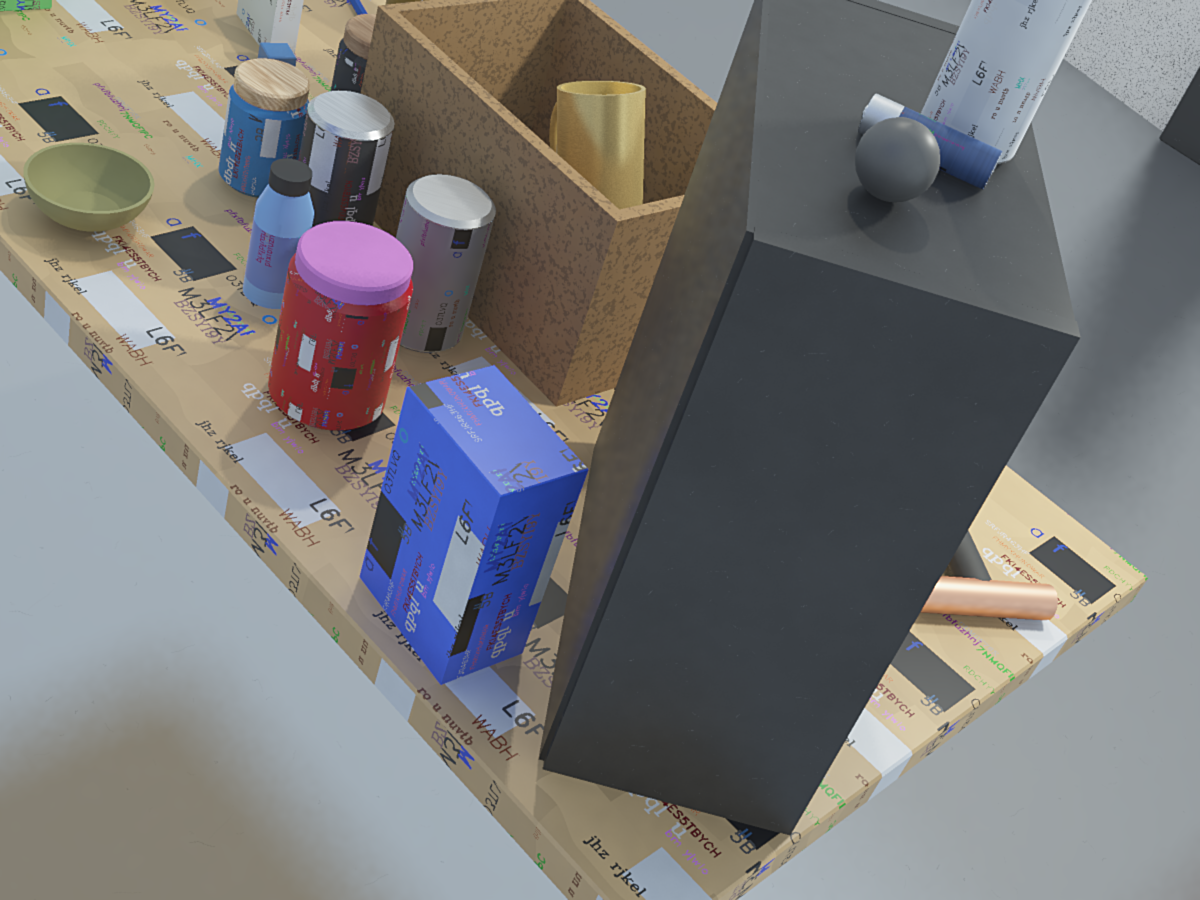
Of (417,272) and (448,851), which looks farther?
(448,851)

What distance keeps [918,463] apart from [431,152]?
1.958ft

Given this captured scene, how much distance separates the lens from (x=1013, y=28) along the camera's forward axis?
774 millimetres

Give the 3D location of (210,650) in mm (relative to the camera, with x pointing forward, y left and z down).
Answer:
(1767, 430, 222)

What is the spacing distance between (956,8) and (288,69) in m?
2.86

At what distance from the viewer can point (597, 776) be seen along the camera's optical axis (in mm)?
945

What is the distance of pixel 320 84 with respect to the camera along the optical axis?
146.9 cm

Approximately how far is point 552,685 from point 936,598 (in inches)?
11.92

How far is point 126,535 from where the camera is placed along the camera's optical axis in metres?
1.86

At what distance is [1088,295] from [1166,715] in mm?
1035

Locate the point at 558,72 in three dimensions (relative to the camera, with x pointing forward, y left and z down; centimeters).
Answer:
(139.2, 3.6, -32.9)

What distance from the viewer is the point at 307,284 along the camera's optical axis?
41.38 inches

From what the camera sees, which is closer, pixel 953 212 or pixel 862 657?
pixel 953 212

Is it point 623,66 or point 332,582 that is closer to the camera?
point 332,582

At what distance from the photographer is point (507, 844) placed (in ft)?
5.52

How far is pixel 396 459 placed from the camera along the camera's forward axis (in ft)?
3.12

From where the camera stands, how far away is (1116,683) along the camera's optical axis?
2137 millimetres
